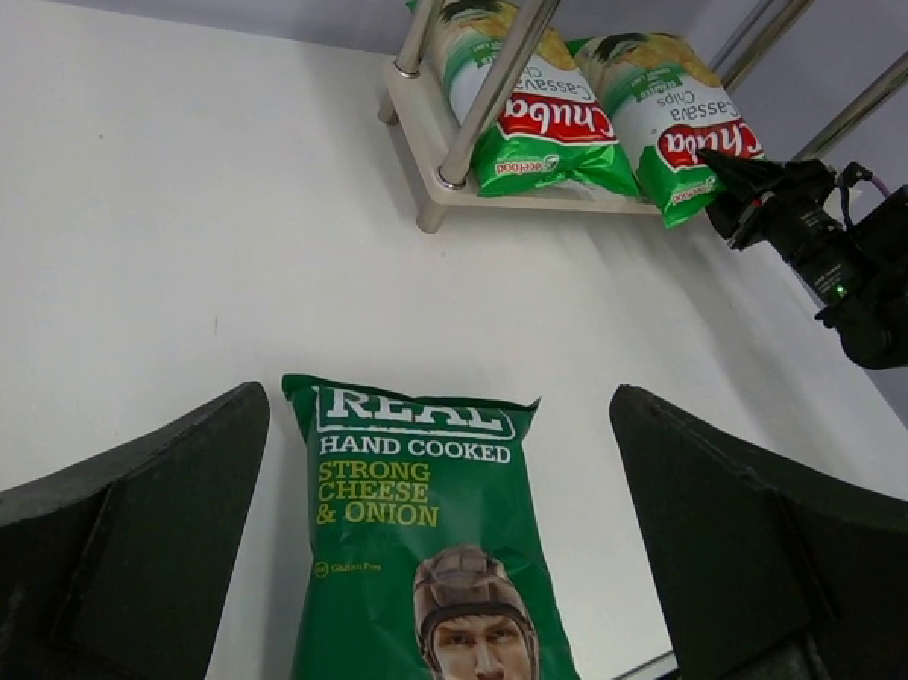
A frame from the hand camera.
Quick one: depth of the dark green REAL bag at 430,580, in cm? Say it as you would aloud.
Thirty-four centimetres
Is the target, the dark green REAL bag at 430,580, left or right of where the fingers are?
Left
